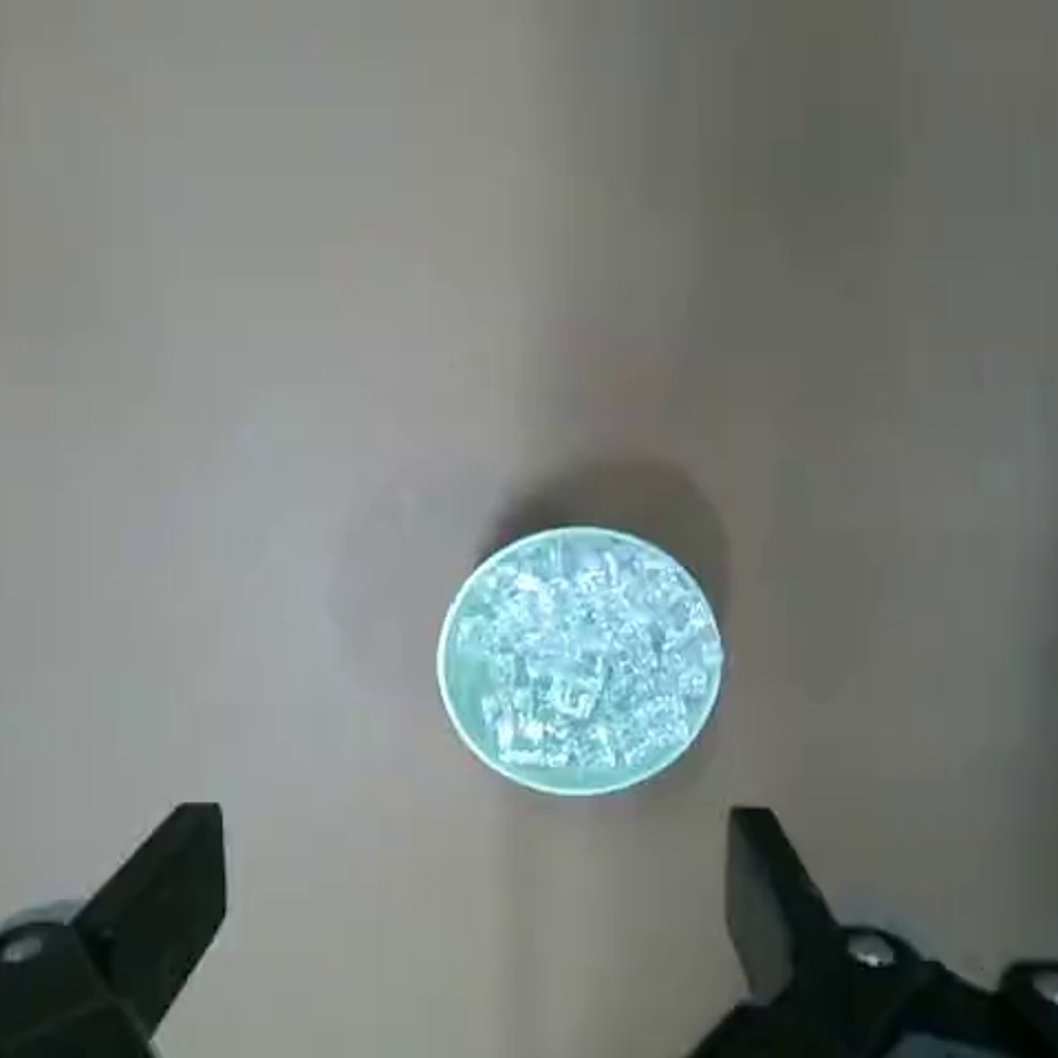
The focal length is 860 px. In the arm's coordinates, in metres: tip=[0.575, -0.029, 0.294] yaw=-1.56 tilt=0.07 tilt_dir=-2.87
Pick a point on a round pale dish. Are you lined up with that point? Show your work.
Round pale dish: pixel (585, 655)
Going straight down, the gripper lands at: (507, 548)
Error right in the picture ~ 0.037 m
Error up in the picture ~ -0.056 m
Picture right, in the arm's axes = (cos(yaw), sin(yaw)) = (cos(-1.56), sin(-1.56)) = (0.011, -1.000)
Picture up, in the arm's axes = (-sin(yaw), cos(yaw)) = (1.000, 0.011)
Move = error right * picture right + error up * picture up = 0.037 * (0.011, -1.000) + (-0.056) * (1.000, 0.011) = (-0.056, -0.038) m
Goal = tip + move = (0.575, -0.029) + (-0.056, -0.038) = (0.519, -0.067) m
Length of the move = sqrt((-0.056)**2 + (-0.038)**2) = 0.068 m
Lined up (within 0.02 m)? 0.068 >= 0.02, so no
